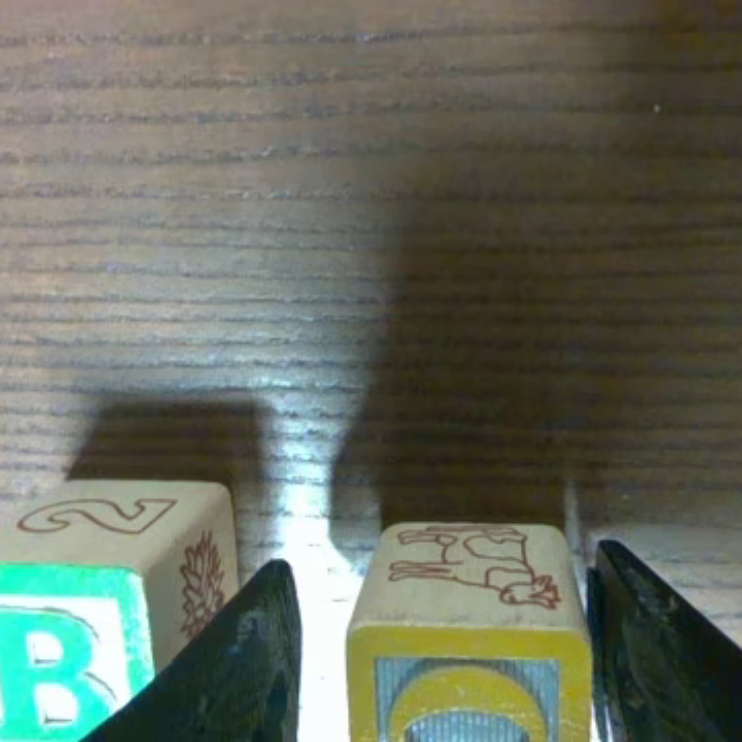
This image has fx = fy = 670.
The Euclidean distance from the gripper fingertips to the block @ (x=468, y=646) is 0.017 meters.
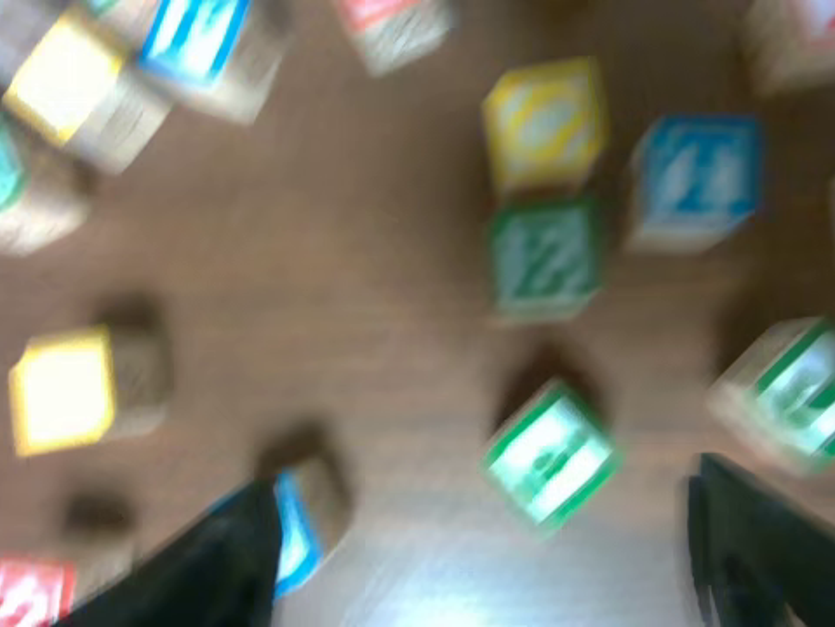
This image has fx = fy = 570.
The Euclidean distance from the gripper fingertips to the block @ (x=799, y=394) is 0.115 meters.
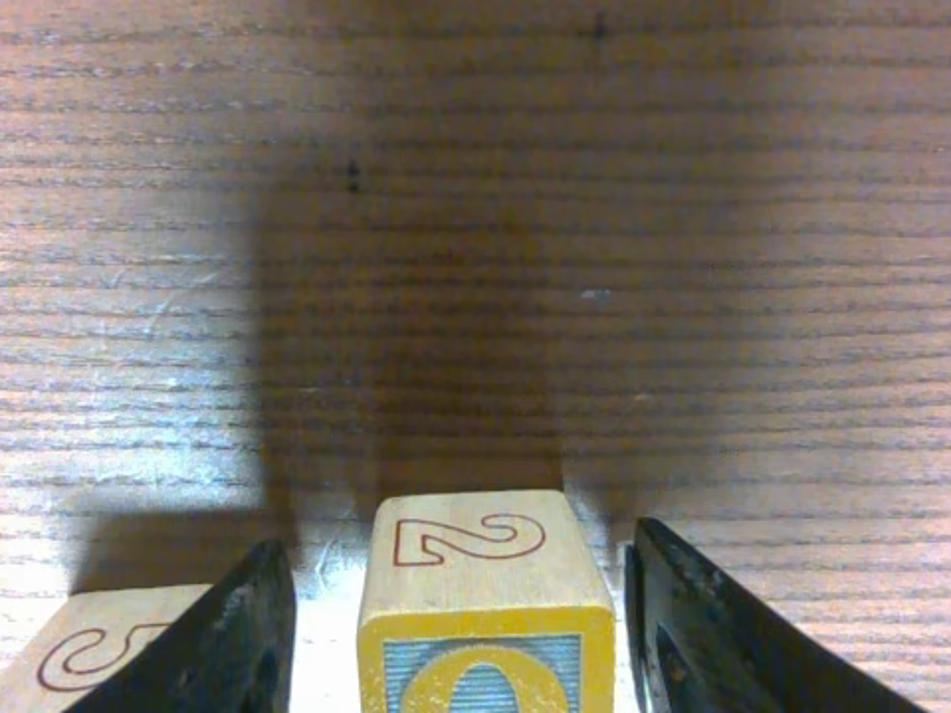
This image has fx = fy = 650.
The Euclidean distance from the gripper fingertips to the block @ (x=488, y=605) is 0.022 meters.
